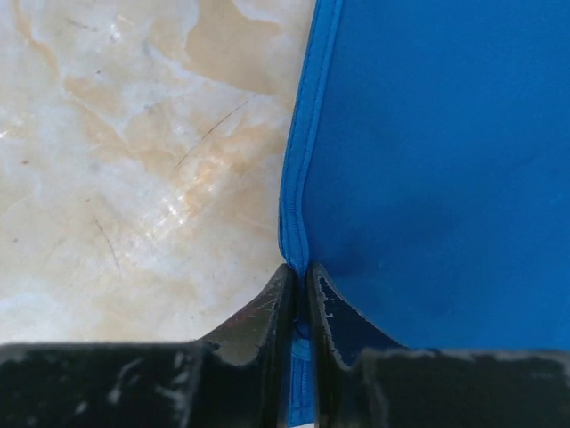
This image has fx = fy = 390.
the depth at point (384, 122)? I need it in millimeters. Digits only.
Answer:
139
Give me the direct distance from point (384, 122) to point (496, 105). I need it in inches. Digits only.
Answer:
1.7
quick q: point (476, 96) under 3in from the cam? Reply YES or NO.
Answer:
NO
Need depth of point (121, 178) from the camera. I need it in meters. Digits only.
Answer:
0.142
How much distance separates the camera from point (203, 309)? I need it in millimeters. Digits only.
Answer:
153
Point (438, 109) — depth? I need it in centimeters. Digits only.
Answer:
13.9
